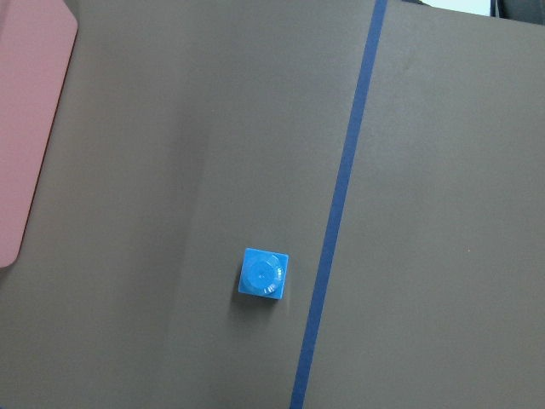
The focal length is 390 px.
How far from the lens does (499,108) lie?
322mm

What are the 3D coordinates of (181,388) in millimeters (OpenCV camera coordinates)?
(-71, 143, 304)

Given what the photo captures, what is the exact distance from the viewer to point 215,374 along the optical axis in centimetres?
30.5

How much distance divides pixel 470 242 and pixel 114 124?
30.6 centimetres

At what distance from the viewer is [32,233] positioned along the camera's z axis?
0.32 m

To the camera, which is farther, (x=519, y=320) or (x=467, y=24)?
(x=467, y=24)

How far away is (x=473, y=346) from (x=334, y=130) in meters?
0.20

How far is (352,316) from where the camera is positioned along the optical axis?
1.006 ft

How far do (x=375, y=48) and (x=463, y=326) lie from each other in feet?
0.77

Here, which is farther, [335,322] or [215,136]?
[215,136]

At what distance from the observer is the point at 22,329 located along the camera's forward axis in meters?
0.31

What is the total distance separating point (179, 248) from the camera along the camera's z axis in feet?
1.04

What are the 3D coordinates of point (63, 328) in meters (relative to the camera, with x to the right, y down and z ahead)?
(-0.167, 0.100, 0.313)

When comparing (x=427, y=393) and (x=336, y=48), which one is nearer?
(x=427, y=393)

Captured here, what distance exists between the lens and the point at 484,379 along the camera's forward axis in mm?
298

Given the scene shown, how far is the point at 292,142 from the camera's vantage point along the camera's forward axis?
1.066ft

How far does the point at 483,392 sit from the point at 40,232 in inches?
14.60

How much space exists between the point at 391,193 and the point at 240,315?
15.4 centimetres

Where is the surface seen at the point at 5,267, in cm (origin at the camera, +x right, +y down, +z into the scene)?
(-21.9, 5.2, 32.1)

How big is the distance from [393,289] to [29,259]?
294 millimetres

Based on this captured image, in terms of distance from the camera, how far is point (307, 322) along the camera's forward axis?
0.31 m
